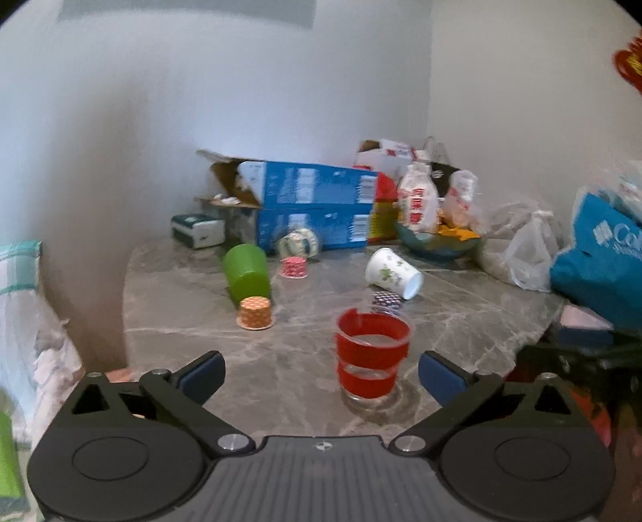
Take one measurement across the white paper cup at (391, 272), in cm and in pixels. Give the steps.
Real span ≈ 9.9 cm
Edges: (369, 261), (421, 287)
Span in the image = √((421 - 369)² + (287 - 261)²) = 58 px
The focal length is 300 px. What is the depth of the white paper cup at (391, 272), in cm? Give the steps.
Distance from the camera = focal length · real span / span in the image = 300 · 9.9 / 58 = 51.2 cm
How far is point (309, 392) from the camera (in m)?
0.273
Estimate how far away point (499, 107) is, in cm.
81.3
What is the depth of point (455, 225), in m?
0.705
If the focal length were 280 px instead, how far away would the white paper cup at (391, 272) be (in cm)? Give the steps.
Distance from the camera = focal length · real span / span in the image = 280 · 9.9 / 58 = 47.8 cm
